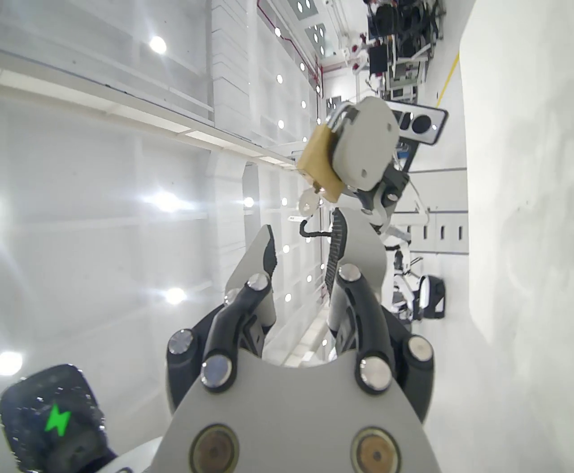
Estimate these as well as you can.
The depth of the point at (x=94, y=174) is 8ft.
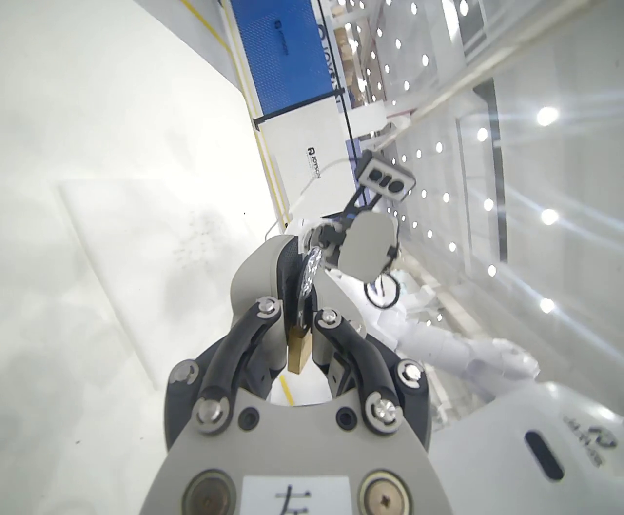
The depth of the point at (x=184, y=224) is 1ft.
